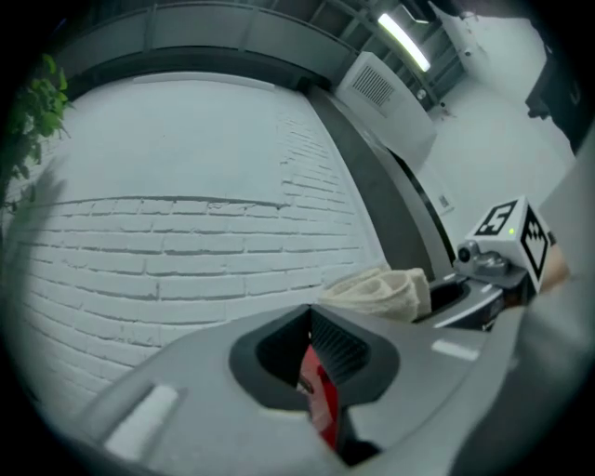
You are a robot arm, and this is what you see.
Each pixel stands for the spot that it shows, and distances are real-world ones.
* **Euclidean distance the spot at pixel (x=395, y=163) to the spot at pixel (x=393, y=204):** 19.2 in
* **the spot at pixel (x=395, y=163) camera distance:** 32.1 in
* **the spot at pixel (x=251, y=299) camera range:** 14.0 in
